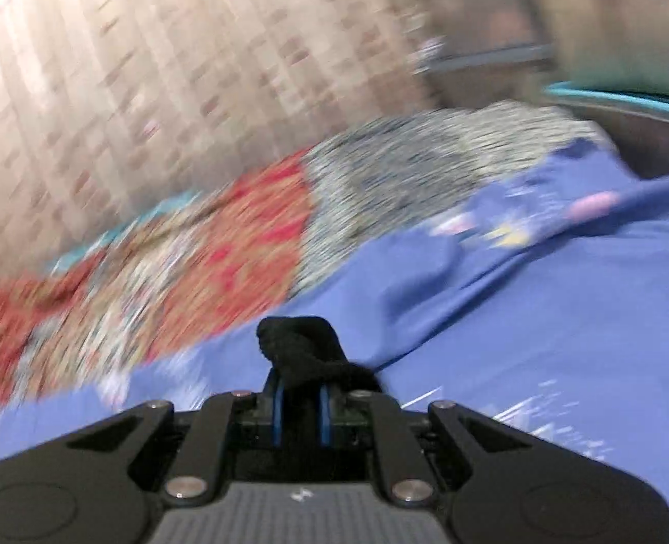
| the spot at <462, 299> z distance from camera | 43.8 cm |
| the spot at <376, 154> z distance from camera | 75.3 cm |
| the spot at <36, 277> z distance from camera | 100.0 cm |
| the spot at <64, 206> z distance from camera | 108.6 cm |
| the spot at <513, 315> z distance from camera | 39.9 cm |
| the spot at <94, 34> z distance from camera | 88.5 cm |
